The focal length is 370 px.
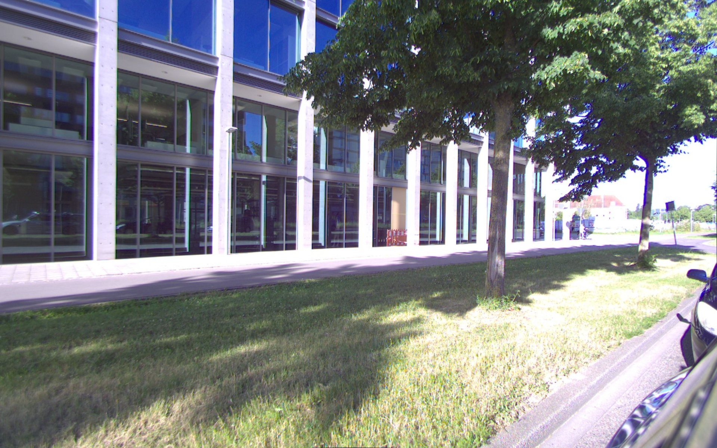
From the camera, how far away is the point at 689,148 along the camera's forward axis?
12.9m

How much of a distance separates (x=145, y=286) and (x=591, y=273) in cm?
1152

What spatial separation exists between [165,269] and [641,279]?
40.0 feet

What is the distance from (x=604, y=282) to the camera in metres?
8.52

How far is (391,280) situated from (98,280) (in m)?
6.75

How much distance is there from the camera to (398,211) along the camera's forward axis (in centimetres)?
2311

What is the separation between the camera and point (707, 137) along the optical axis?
13833mm

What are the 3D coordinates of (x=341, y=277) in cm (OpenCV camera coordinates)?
(-32, 144, 962)

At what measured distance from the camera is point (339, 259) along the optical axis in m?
13.2

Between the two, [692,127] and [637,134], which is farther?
[637,134]

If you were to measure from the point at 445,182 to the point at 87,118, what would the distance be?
20580 millimetres

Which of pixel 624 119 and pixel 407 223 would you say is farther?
pixel 407 223

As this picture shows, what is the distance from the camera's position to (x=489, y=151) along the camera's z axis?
1033 inches

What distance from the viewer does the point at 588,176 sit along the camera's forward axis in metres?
13.7

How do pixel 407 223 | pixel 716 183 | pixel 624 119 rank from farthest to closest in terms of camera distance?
pixel 716 183, pixel 407 223, pixel 624 119

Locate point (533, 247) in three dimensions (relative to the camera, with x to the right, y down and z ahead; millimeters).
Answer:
(10700, 1604, 22025)

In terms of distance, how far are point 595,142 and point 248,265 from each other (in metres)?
12.1

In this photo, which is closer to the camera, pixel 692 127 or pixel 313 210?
pixel 692 127

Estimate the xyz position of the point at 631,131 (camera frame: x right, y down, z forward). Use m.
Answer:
(8.60, -2.64, 11.48)

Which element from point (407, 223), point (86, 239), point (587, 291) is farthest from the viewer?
point (407, 223)

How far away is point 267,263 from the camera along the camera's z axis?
11.6 metres

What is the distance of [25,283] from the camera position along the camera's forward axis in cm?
783

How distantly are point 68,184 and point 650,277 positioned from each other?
1778cm
